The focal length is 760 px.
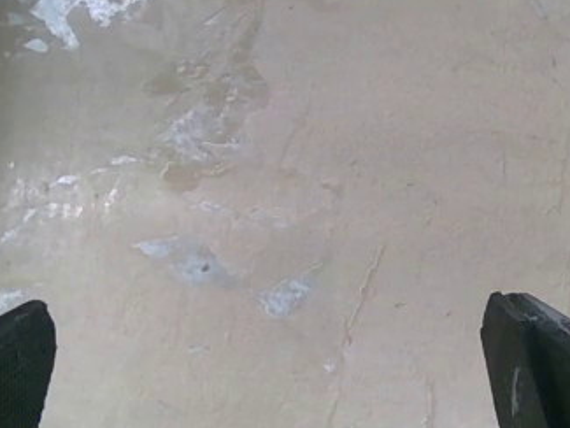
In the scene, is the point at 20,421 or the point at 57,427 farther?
the point at 57,427

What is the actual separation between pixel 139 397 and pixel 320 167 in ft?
0.377

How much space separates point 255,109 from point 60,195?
3.25 inches

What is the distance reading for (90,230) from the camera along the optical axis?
296 mm

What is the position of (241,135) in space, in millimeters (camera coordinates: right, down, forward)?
(-17, -31, 301)

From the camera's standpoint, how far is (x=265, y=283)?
0.304 meters

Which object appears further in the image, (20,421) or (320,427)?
(320,427)

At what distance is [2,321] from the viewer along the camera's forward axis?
0.413ft

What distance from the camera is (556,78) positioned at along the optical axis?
1.031 feet

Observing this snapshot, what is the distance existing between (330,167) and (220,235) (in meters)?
0.052

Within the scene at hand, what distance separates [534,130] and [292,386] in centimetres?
14.7

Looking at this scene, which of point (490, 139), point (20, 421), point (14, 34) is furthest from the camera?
point (490, 139)

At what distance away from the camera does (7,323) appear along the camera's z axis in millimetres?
124

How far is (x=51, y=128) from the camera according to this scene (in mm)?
293

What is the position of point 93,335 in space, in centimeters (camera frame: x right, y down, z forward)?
(-7.4, 4.7, 29.7)

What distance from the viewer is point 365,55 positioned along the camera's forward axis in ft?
1.003

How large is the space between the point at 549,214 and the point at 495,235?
1.02 inches

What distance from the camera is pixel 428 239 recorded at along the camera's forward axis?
31.0cm

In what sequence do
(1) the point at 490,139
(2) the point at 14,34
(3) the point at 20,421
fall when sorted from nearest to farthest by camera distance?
1. (3) the point at 20,421
2. (2) the point at 14,34
3. (1) the point at 490,139

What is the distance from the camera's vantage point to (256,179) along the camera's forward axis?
0.302m

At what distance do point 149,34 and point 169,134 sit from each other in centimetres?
4.0

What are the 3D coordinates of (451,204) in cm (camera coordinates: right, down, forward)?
(6.9, -0.4, 31.1)
